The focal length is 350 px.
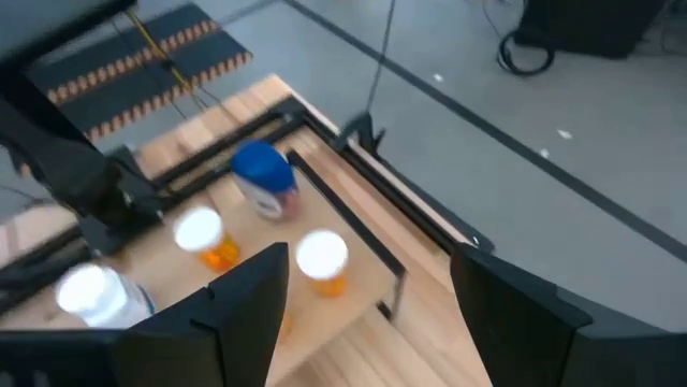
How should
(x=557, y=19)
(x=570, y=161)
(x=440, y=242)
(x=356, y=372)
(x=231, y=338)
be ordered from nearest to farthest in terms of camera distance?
(x=231, y=338), (x=356, y=372), (x=440, y=242), (x=570, y=161), (x=557, y=19)

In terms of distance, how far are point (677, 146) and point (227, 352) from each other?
2.248m

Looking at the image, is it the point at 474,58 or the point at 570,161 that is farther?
the point at 474,58

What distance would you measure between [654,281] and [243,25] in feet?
9.091

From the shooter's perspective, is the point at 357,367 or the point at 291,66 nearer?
the point at 357,367

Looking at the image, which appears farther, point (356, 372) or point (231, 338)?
point (356, 372)

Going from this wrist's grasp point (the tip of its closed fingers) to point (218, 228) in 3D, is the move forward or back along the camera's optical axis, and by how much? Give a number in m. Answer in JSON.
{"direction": "forward", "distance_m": 0.223}

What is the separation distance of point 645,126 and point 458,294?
7.240ft

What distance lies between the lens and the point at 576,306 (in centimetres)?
6.5

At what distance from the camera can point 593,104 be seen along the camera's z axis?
1.804 m

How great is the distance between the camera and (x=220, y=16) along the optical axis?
8.689 feet

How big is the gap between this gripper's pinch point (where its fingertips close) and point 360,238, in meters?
0.283

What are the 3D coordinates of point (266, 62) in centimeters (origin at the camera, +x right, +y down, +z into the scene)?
(-48.1, -87.1, 226.4)

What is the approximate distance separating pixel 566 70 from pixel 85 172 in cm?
233.0

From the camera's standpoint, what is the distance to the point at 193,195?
61.5cm

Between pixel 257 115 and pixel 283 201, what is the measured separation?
386 mm

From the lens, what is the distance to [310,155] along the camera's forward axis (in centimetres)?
64.6

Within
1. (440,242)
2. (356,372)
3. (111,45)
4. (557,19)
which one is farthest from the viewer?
(111,45)

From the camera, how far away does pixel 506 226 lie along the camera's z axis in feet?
4.772

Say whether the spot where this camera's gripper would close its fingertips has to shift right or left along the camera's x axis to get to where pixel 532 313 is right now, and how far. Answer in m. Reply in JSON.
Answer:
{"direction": "right", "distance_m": 0.027}

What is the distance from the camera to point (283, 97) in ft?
2.435

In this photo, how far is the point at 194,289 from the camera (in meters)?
0.370

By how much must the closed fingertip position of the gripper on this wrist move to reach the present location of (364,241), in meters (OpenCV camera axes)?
(0.016, 0.031, 0.278)

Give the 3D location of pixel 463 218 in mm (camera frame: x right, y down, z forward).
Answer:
(528, 95, 1495)

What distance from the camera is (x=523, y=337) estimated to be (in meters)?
0.071

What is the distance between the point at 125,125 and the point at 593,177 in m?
2.419

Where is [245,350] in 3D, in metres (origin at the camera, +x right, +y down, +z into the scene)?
(-0.019, 0.031, 0.071)
